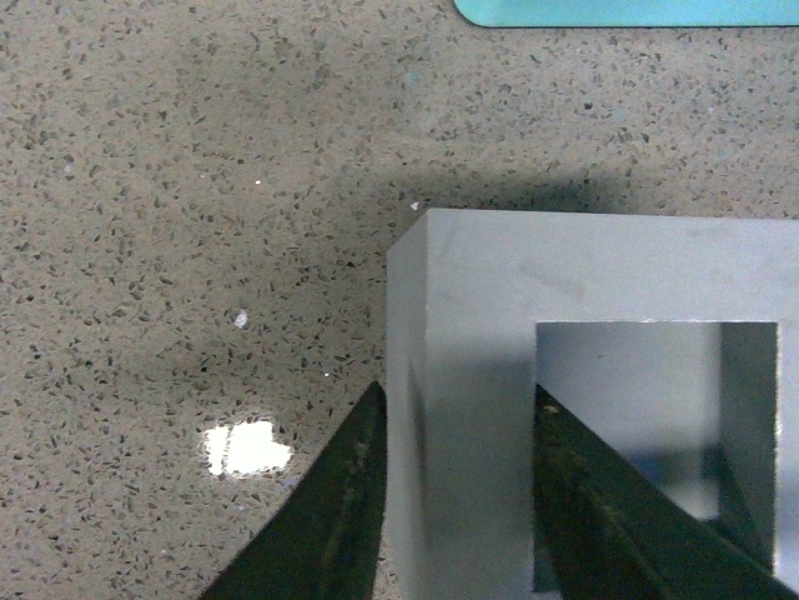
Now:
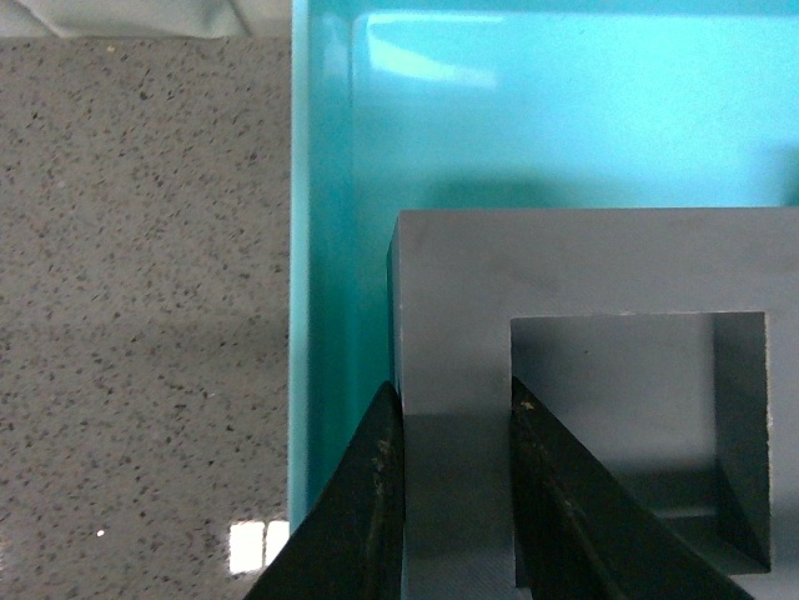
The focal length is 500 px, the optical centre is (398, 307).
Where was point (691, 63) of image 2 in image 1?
out of view
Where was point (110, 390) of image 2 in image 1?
out of view
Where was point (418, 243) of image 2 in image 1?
moved
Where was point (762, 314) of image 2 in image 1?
moved
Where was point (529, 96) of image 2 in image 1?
out of view
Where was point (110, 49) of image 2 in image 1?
out of view
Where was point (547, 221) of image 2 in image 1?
moved
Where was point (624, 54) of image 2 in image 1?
out of view
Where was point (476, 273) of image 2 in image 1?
moved
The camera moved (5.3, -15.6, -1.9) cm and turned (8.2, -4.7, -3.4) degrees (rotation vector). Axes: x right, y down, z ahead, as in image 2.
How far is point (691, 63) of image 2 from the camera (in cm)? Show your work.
Match in image 1: out of view, so can't triangulate
Depth by eye ≈ 22.4 cm
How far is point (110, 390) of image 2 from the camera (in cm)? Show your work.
Match in image 1: out of view, so can't triangulate
Depth by eye ≈ 19.8 cm
